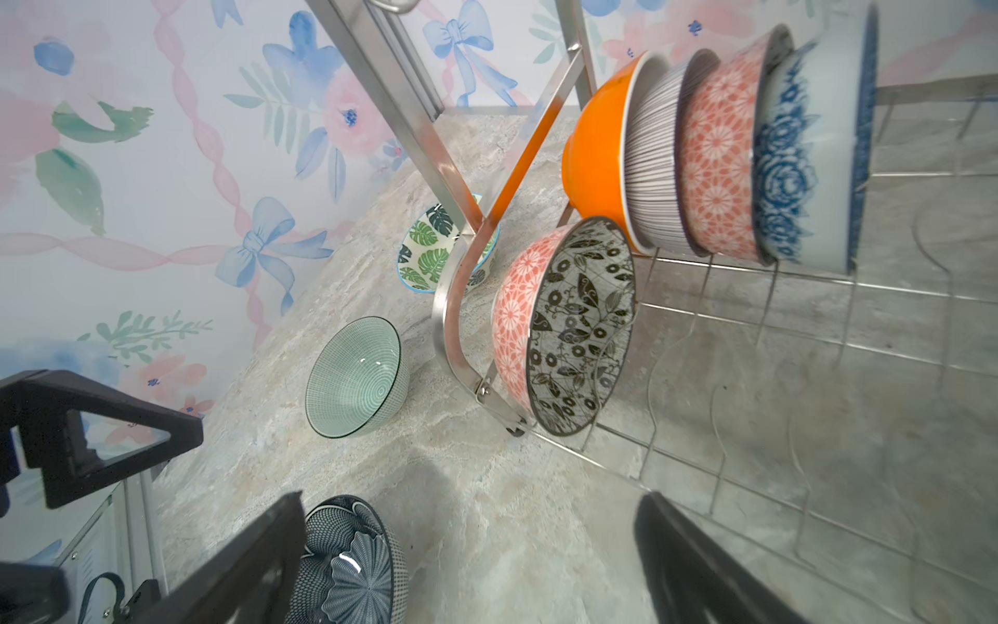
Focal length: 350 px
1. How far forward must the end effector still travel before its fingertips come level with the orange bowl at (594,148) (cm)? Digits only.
16.6
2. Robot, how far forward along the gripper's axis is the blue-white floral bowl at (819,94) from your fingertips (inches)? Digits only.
4.2
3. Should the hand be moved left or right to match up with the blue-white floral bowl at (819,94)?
right
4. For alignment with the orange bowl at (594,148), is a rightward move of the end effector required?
Yes
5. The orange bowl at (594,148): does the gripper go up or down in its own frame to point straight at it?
up
